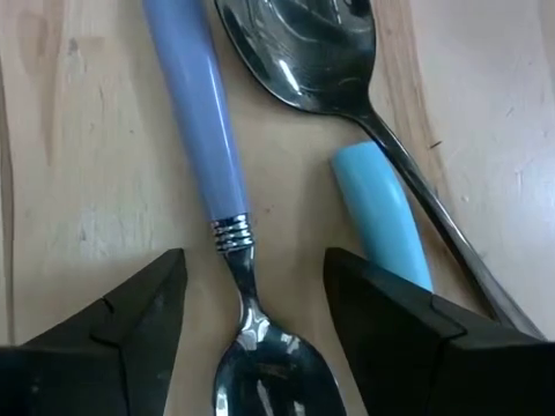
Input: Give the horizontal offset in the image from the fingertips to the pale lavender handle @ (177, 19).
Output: Best guess: 2.5 centimetres left.
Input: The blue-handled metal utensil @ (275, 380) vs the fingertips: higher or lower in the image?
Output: The blue-handled metal utensil @ (275, 380) is lower in the image.
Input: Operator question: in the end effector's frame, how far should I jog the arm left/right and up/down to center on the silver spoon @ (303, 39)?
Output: You'd move 1.1 centimetres right and 6.2 centimetres up.
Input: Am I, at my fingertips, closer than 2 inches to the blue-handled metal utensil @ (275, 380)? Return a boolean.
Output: true
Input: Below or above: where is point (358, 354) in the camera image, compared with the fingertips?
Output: In the camera image, point (358, 354) is below the fingertips.
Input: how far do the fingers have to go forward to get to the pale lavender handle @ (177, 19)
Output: Around 2.2 centimetres to go.
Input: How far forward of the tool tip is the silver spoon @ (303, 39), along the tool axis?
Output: The silver spoon @ (303, 39) is 1.9 centimetres ahead.
